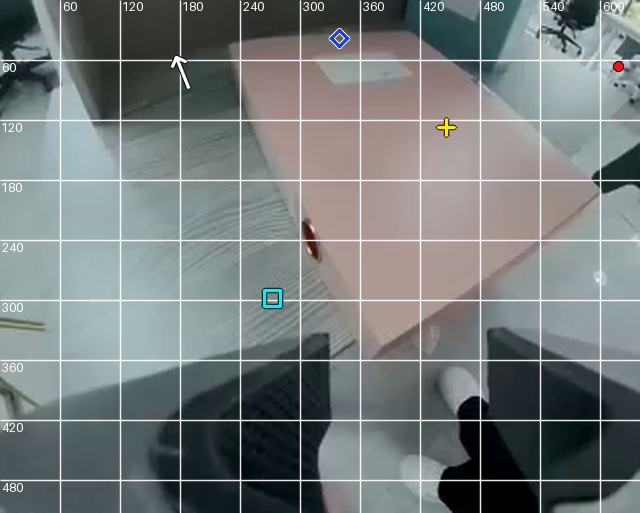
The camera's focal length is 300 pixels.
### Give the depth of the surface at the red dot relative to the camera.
188.3 cm

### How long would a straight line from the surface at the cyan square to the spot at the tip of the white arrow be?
38.0 cm

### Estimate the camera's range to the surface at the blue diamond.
28.6 cm

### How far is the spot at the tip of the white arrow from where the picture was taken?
36.9 cm

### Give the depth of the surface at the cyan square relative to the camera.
21.8 cm

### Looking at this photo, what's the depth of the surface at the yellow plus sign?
21.4 cm

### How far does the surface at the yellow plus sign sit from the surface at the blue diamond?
17.9 cm

